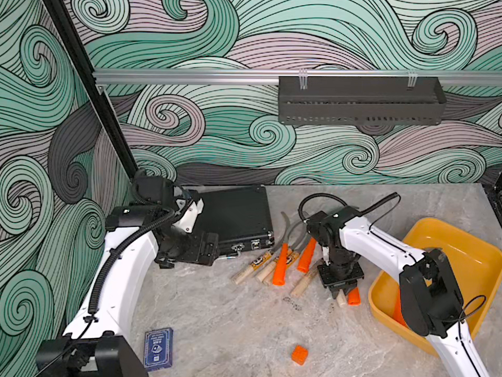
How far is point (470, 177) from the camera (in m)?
1.26
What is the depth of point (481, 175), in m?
1.25
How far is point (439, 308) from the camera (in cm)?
63.8
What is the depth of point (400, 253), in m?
0.67
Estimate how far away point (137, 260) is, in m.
0.53
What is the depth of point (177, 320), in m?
0.94
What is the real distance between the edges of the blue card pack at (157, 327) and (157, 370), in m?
0.10
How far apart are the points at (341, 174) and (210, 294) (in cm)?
56.2
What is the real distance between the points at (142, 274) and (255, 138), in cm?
68.8
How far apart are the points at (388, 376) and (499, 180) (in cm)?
77.1
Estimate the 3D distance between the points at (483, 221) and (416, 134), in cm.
33.5
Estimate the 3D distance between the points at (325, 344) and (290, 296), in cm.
15.0
